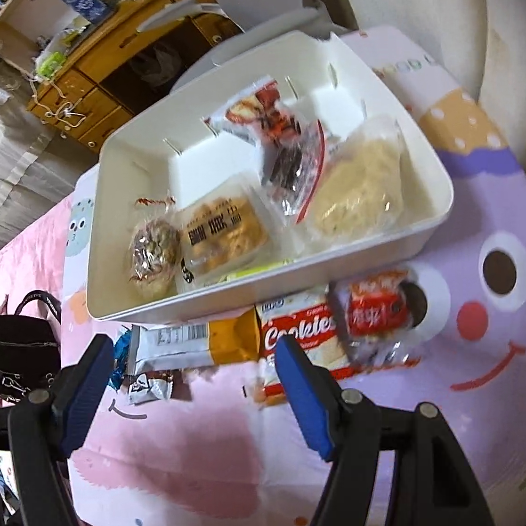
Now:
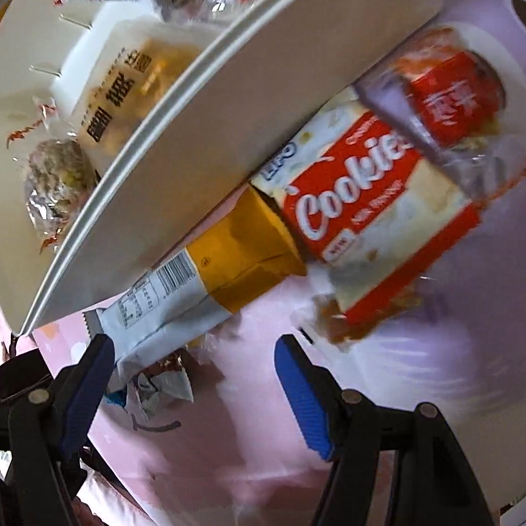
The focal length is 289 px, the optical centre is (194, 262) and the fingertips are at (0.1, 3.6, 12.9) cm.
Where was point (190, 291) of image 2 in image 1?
[200, 344]
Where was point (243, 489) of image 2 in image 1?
[162, 479]
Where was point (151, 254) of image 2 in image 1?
[189, 315]
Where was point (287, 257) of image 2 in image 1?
[253, 351]
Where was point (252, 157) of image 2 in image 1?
[262, 296]
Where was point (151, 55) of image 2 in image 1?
[242, 217]
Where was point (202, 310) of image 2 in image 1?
[201, 355]
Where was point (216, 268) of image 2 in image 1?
[218, 339]
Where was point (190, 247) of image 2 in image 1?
[211, 323]
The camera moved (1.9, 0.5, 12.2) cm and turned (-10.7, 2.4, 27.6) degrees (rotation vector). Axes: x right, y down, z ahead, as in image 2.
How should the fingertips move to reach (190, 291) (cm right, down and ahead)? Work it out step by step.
Same point in image 1: (200, 344)
Lens distortion: too large to triangulate
Depth ≈ 13.1 cm
Right of the camera = (x - centre x) × depth / focal length = (190 - 194) × 13.1 / 289 = -0.2 cm
Down from the camera = (y - centre y) × depth / focal length = (291 - 262) × 13.1 / 289 = 1.3 cm
From the fingertips = (right, down, depth) - fingertips = (-0.2, 1.3, 13.1) - (0.1, 3.6, 12.9) = (-0.3, -2.3, 0.2) cm
If I closed now, would that point be between the fingertips? no
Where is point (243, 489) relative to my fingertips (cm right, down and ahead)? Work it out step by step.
Same point in image 1: (162, 479)
Lens distortion: noticeable, but triangulation still works here
With the camera's turn undone = (162, 479) rotated by (10.7, -2.4, -27.6) degrees = (235, 400)
Disparity in y = 400 - 489 = -89 px
Pixels from centre = 400 - 262 = 138 px
Depth = (focal length × move down - pixels from centre × move ahead) / disparity = (289 × 0.5 - 138 × 12.2) / (-89) = (144.5 - 1683.6) / (-89) = -1539.1 / (-89) = 17.3 cm
Right of the camera ≈ 3.9 cm
Down from the camera ≈ 17.9 cm
From the fingertips = (right, down, depth) - fingertips = (3.9, 17.9, 17.3) - (0.1, 3.6, 12.9) = (3.8, 14.3, 4.4) cm
If I closed now, would that point be between the fingertips? no
